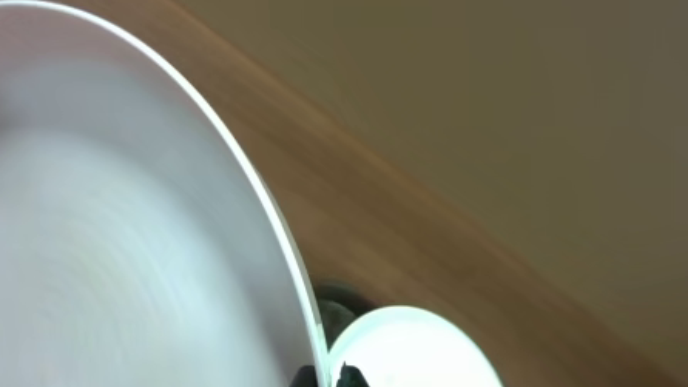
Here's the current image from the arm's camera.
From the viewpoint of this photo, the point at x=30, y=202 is 13.2 centimetres away.
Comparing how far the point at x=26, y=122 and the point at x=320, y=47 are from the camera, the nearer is the point at x=26, y=122.
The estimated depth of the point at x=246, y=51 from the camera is 57.7 centimetres.
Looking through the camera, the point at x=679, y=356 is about 65.0 centimetres away.
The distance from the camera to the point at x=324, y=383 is 8.2 centimetres.
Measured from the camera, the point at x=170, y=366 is 12.0 centimetres away.
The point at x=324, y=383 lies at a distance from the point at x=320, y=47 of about 50.1 centimetres.
